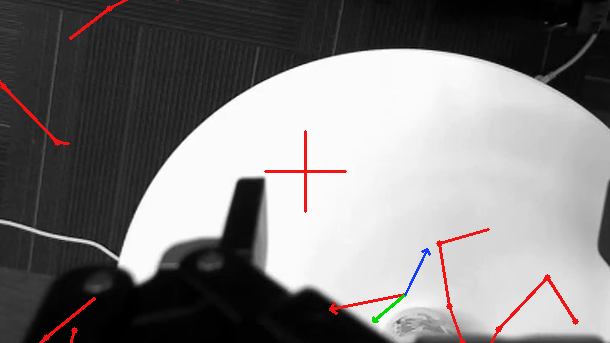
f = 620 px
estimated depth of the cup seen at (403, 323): 0.592 metres
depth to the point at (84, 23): 1.343 metres
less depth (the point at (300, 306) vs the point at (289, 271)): the point at (300, 306)
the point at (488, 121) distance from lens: 0.606 metres
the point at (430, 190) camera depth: 0.622 metres
